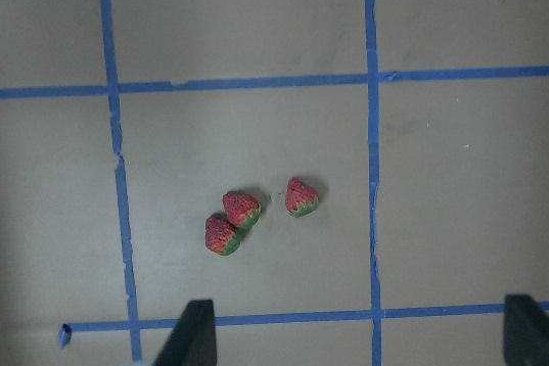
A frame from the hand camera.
(1) need width of the strawberry at <302, 197>
In inches, please. Number only.
Solution: 1.2
